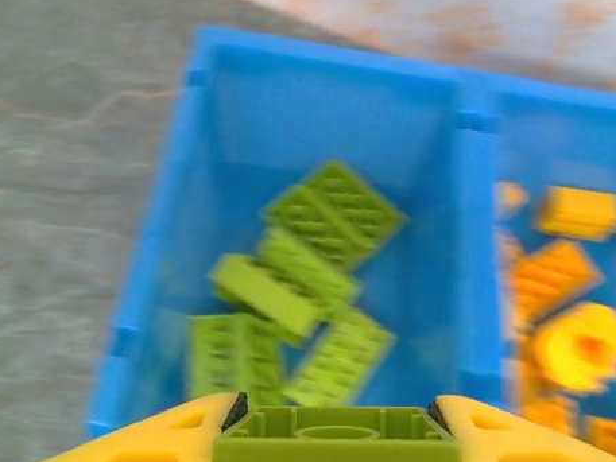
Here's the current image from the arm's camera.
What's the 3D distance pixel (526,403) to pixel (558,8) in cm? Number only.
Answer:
27.0
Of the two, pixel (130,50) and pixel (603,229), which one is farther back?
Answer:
pixel (130,50)
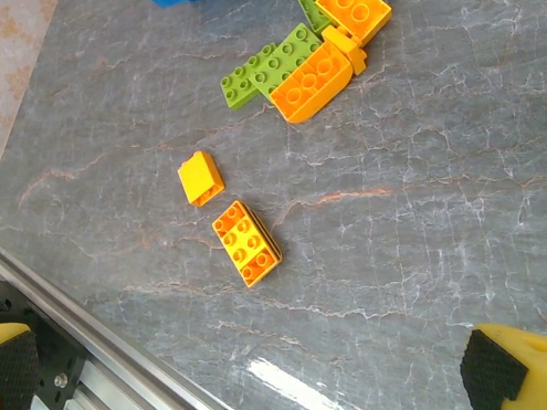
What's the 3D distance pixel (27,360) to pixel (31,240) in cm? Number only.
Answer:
50.7
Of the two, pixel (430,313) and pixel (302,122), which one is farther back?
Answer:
pixel (302,122)
